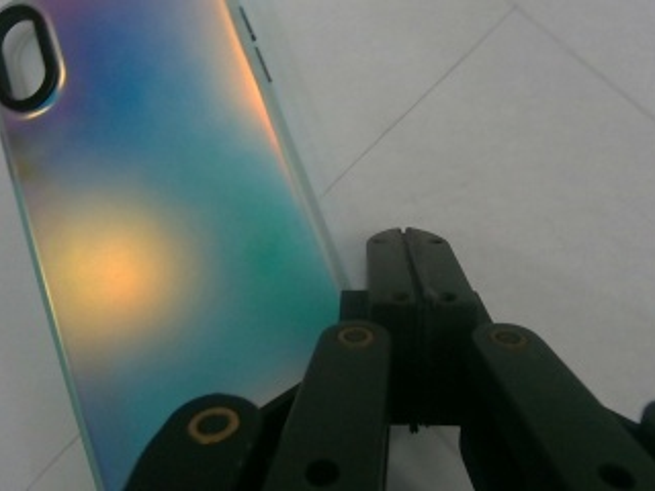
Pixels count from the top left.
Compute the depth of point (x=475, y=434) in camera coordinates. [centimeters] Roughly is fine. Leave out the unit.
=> 7
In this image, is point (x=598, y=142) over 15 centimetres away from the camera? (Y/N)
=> N.
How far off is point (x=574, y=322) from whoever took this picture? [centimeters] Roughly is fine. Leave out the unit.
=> 10
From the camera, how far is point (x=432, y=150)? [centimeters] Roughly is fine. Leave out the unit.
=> 11
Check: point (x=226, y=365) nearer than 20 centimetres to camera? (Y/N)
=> Y.
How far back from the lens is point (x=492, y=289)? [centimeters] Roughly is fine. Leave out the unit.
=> 11
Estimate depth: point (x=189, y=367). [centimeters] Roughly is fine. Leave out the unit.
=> 10
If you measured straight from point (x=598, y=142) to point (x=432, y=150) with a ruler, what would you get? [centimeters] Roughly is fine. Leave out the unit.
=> 4
